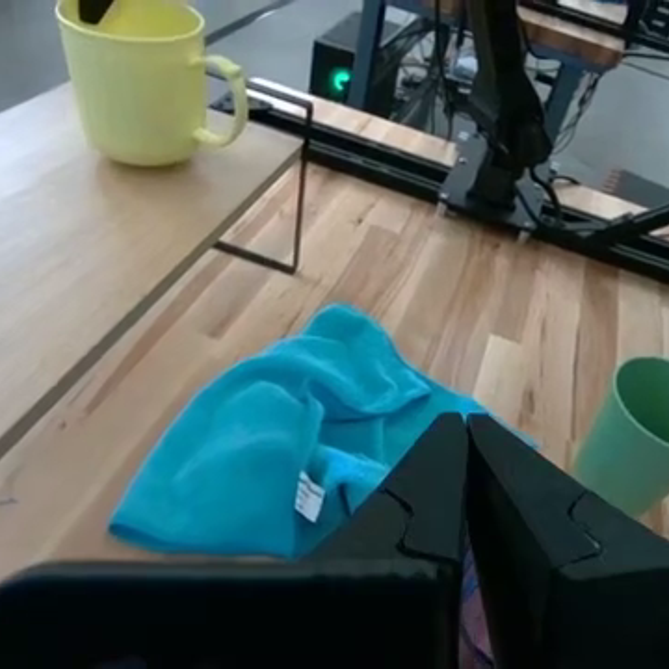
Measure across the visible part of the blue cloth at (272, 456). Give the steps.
Physical size ≈ 24.1 cm
Edges: (156, 549), (399, 356)
Size in the image = sqrt((399 - 156)^2 + (549 - 356)^2) = 310 px
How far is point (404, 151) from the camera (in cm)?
80.5
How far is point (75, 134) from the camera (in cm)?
43.6
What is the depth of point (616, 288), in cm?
71.6
